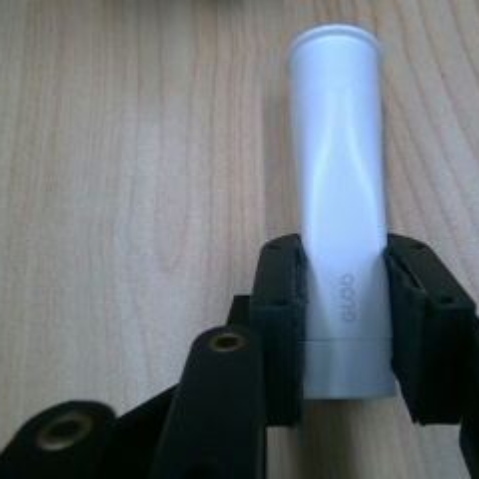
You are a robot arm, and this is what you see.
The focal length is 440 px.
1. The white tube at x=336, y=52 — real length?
Somewhere around 3 in.
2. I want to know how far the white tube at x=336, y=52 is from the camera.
It's roughly 4 in from the lens.
